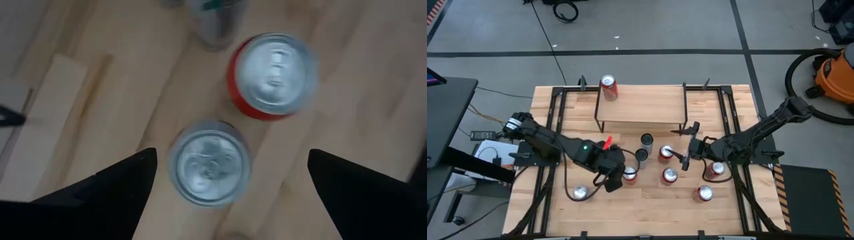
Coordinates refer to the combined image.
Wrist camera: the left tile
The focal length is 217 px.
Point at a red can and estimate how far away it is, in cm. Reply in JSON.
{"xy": [274, 73], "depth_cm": 14.9}
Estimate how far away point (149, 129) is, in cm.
26.6
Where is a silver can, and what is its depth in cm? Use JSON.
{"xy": [208, 166], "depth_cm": 14.9}
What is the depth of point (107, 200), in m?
0.07
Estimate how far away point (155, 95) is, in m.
0.26
